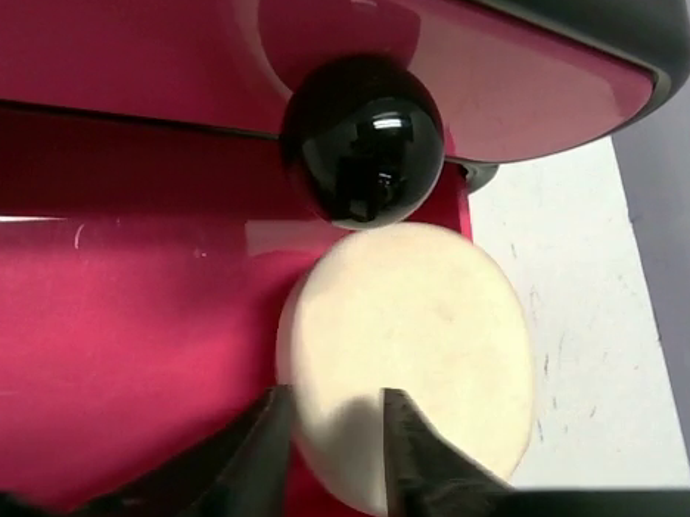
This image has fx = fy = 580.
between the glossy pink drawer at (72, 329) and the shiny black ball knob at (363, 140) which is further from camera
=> Of the glossy pink drawer at (72, 329) and the shiny black ball knob at (363, 140), the one with the larger depth is the glossy pink drawer.
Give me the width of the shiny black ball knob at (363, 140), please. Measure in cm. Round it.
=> A gripper closing on the shiny black ball knob at (363, 140) needs an opening of about 3 cm.
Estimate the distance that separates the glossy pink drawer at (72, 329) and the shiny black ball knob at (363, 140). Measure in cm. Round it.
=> The estimated distance from the shiny black ball knob at (363, 140) to the glossy pink drawer at (72, 329) is 10 cm.
